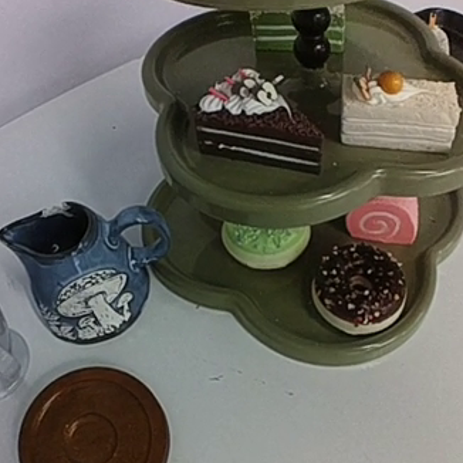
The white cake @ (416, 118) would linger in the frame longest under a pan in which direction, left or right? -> right
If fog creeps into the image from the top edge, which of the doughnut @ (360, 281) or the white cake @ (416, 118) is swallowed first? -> the white cake
